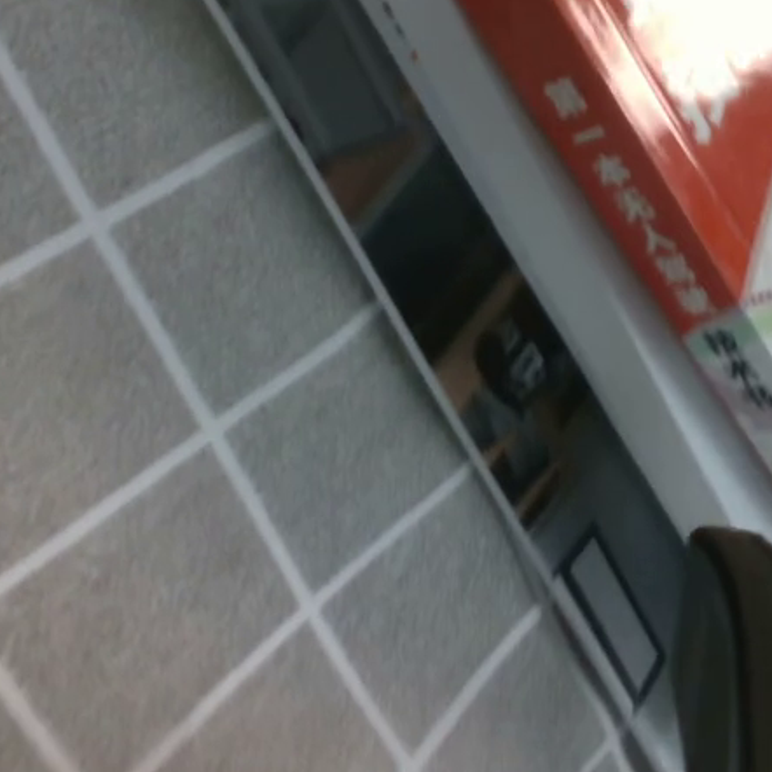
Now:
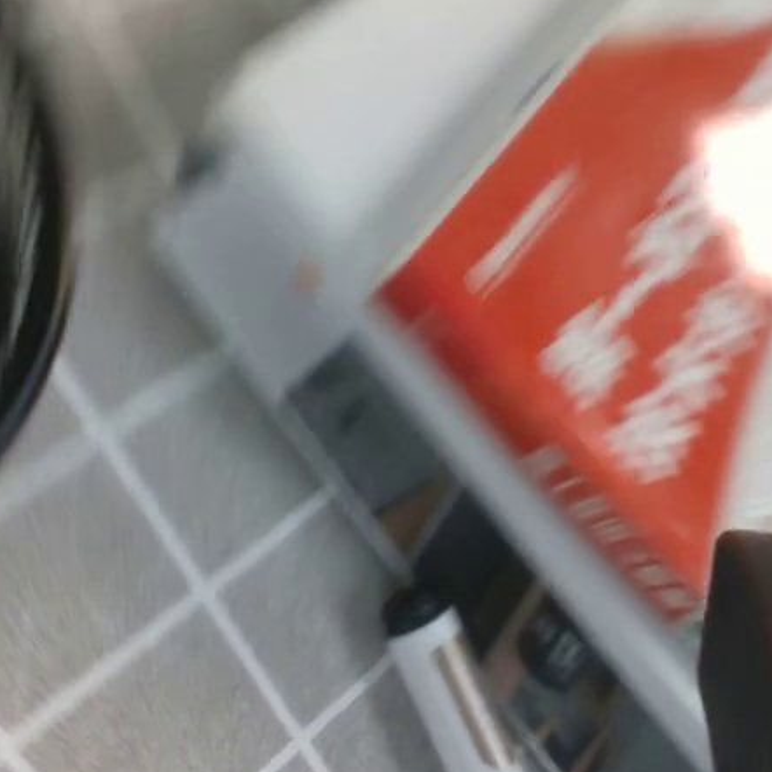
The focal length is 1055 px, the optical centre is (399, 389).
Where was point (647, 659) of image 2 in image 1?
[635, 371]
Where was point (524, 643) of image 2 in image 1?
[484, 349]
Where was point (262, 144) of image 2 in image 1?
out of view
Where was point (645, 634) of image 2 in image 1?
[640, 342]
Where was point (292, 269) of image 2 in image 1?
out of view
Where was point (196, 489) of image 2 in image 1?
[98, 88]
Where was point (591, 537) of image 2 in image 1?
[604, 211]
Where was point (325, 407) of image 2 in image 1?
[276, 11]
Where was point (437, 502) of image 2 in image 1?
[403, 164]
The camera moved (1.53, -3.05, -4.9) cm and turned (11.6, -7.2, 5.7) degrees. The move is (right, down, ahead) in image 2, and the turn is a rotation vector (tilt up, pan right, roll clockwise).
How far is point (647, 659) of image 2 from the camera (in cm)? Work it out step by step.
In image 1: (635, 371)
Lens distortion: small
With the camera's turn undone = (635, 371) rotated by (-11.6, 7.2, -5.7) degrees = (792, 558)
Disparity in x = 792 − 647 = 145 px
Pixels from centre = 792 − 399 = 393 px
Depth = (focal length × move right − pixels from centre × move ahead) / disparity = (1055 × 1.53 − 393 × (-4.9)) / 145 = (1614.15 − (-1925.7)) / 145 = 3539.85 / 145 = 24.4 cm
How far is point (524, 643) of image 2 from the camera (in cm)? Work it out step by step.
In image 1: (484, 349)
Lens distortion: small
With the camera's turn undone = (484, 349) rotated by (-11.6, 7.2, -5.7) degrees = (628, 550)
Disparity in x = 628 − 524 = 104 px
Pixels from centre = 628 − 399 = 229 px
Depth = (focal length × move right − pixels from centre × move ahead) / disparity = (1055 × 1.53 − 229 × (-4.9)) / 104 = (1614.15 − (-1122.1)) / 104 = 2736.25 / 104 = 26.3 cm
